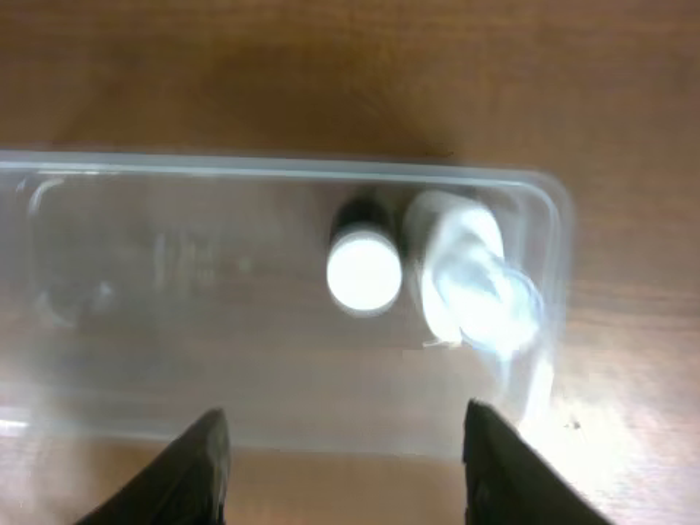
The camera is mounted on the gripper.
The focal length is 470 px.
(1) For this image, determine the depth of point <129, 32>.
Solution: That's 27.8 cm.
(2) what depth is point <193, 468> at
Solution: It's 7.0 cm away.
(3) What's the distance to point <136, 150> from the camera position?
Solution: The depth is 29.3 cm.
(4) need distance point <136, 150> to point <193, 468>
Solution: It's about 26.9 cm.
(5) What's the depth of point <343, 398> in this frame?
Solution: Point <343, 398> sits about 32.9 cm away.
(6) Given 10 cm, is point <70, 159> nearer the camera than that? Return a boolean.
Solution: False
